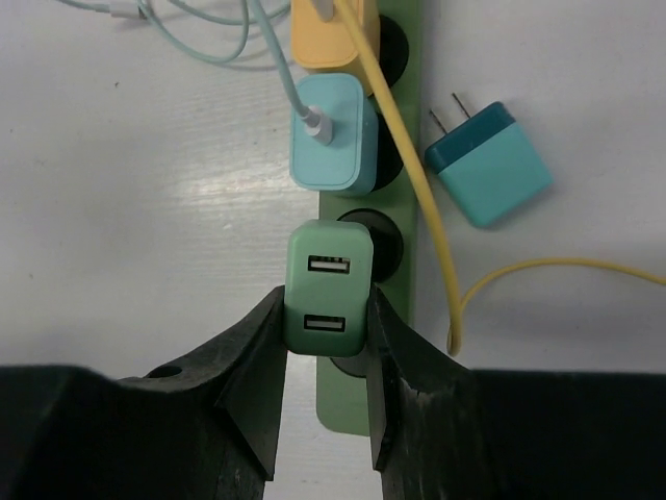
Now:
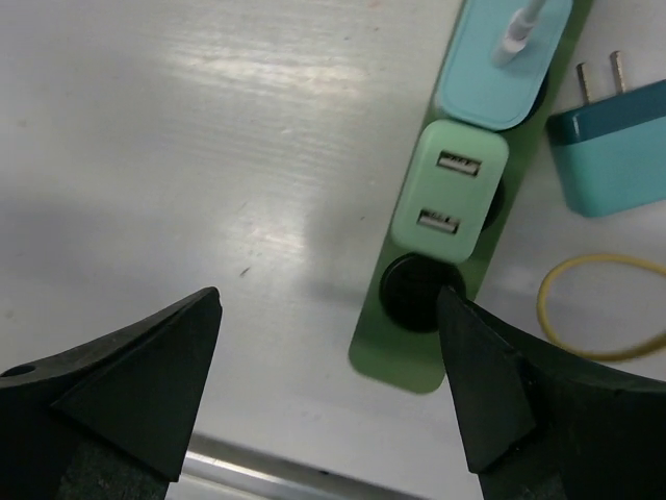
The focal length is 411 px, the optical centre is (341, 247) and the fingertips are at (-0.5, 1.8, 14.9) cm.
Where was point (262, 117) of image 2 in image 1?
[206, 220]
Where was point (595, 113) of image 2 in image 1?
[445, 141]
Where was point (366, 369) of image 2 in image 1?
[333, 423]
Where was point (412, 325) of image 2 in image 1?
[356, 370]
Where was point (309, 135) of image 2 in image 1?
[245, 225]
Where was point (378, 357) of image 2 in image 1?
[341, 410]
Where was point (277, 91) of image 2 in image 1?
[212, 197]
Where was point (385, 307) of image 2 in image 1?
[334, 362]
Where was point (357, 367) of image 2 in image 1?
[324, 423]
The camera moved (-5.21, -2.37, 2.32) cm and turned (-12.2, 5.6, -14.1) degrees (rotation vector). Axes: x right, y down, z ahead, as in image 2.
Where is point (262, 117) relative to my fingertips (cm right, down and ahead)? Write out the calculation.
Match in image 1: (206, 220)
Lens distortion: small
Corrected for the turn = (206, 220) rotated by (12.2, -5.6, 14.1) degrees = (175, 87)
Parallax in x = 175 - 262 = -87 px
Pixels from centre = 175 - 341 = -166 px
Depth = (focal length * move right - pixels from centre * move ahead) / parallax = (411 * (-5.21) - (-166) * 2.32) / (-87) = (-2141.31 - (-385.12)) / (-87) = -1756.19 / (-87) = 20.2 cm
Right of the camera = (x - centre x) * depth / focal length = (262 - 341) * 20.2 / 411 = -3.9 cm
Down from the camera = (y - centre y) * depth / focal length = (117 - 247) * 20.2 / 411 = -6.4 cm
Offset = (right, down, depth) - fingertips = (-3.9, -6.4, 20.2) - (-0.5, 1.8, 14.9) = (-3.4, -8.2, 5.3) cm
Between the fingers? no
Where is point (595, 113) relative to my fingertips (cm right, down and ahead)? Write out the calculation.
Match in image 1: (445, 141)
Lens distortion: small
Corrected for the turn = (445, 141) rotated by (12.2, -5.6, 14.1) degrees = (444, 72)
Parallax in x = 444 - 595 = -151 px
Pixels from centre = 444 - 341 = 103 px
Depth = (focal length * move right - pixels from centre * move ahead) / parallax = (411 * (-5.21) - 103 * 2.32) / (-151) = (-2141.31 - 238.96) / (-151) = -2380.27 / (-151) = 15.8 cm
Right of the camera ~ 9.9 cm
Down from the camera ~ -5.3 cm
Offset = (right, down, depth) - fingertips = (9.9, -5.3, 15.8) - (-0.5, 1.8, 14.9) = (10.4, -7.1, 0.9) cm
Between the fingers? no
